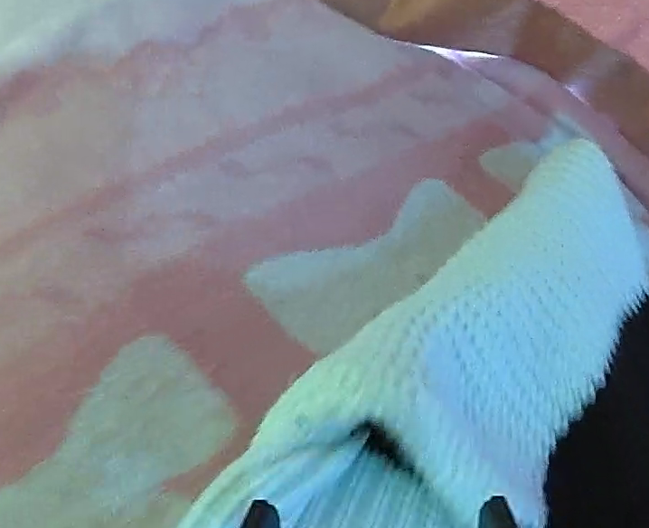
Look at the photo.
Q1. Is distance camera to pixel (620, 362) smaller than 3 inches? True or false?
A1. false

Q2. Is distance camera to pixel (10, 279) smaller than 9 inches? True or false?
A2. true

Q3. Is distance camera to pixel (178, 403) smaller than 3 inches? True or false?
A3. false

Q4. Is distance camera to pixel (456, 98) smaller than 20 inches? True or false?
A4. true

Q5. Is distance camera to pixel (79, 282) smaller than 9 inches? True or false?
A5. true

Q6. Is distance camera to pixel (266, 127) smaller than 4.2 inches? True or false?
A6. false

